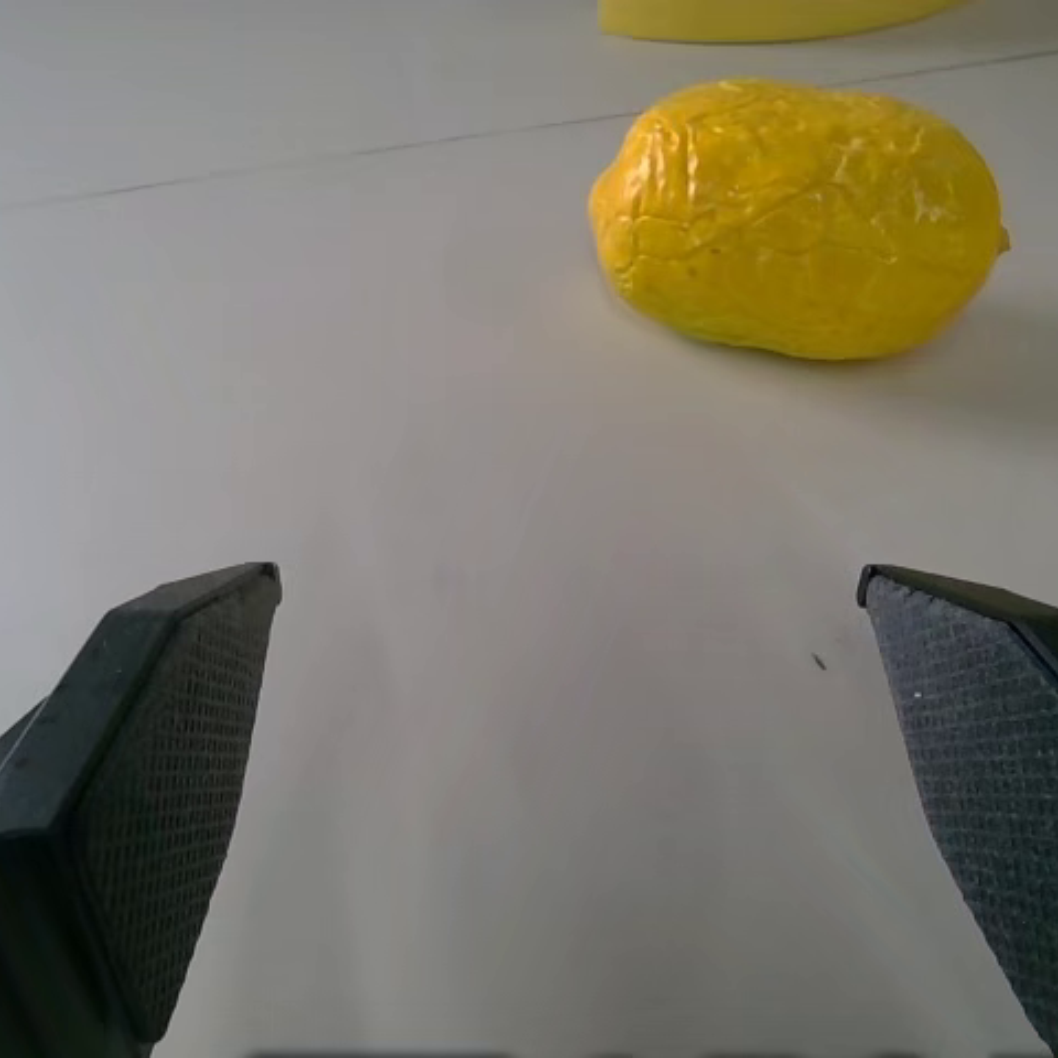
Q1. Is the lemon small enough across to fit a 90mm opening?
A1. yes

Q2. From end to end, how long is the lemon?
A2. approx. 82mm

